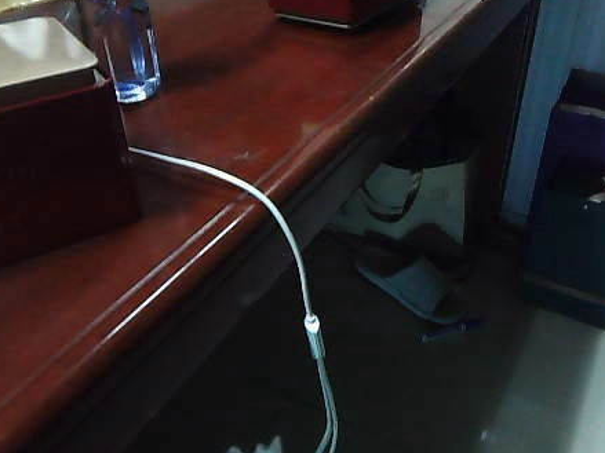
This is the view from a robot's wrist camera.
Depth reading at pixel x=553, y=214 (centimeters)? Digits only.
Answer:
124.7
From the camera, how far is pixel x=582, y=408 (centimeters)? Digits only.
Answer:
115.8
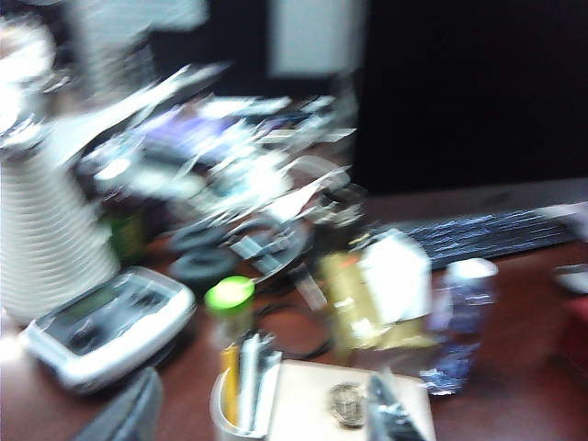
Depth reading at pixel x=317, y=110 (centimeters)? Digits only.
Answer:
135.7
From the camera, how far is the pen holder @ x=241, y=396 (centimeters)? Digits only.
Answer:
39.8
